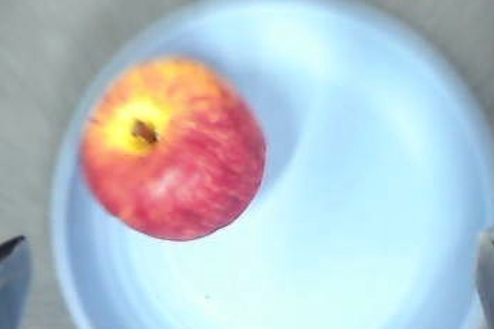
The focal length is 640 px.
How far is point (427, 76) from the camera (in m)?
0.30
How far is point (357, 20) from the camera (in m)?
0.30
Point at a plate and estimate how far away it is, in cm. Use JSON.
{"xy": [322, 311], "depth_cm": 30.9}
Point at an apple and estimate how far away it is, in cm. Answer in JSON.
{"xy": [172, 156], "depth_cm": 24.9}
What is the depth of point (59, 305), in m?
0.31
